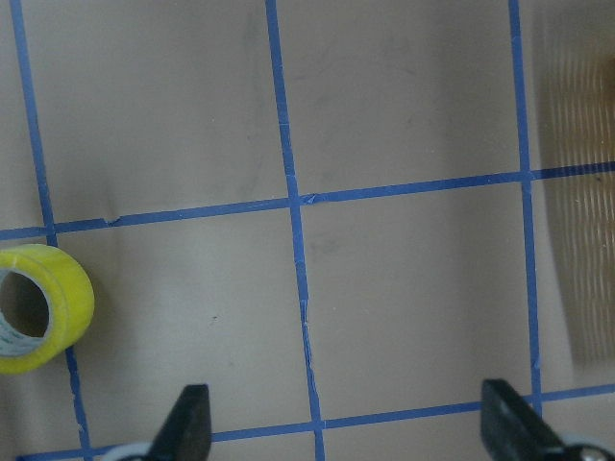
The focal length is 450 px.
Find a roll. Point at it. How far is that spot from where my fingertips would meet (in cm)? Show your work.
Where the fingertips would meet: at (342, 391), depth: about 16.0 cm
Roll: at (45, 287), depth: about 39.6 cm
Forward = object depth - fingertip depth = 39.6 - 16.0 = 23.6 cm
Right of the fingertips: about -24.6 cm
Down from the fingertips: about -0.7 cm
Distance = sqrt(forward^2 + right^2 + down^2) = sqrt(23.6^2 + (-24.6)^2 + (-0.7)^2) = 34.1 cm
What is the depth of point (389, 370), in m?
0.48
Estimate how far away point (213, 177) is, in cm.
44.8
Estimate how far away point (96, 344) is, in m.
0.46
